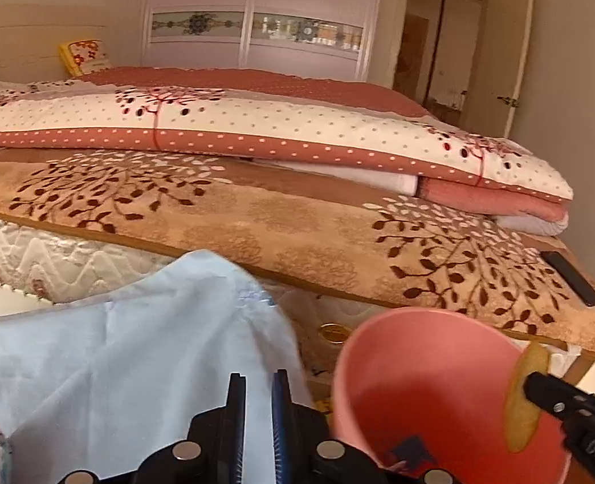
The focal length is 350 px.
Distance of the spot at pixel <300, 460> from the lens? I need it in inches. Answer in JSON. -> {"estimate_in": 2.9}
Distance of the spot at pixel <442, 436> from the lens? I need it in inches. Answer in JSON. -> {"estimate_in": 13.9}
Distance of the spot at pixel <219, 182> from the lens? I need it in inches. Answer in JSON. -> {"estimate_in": 21.8}
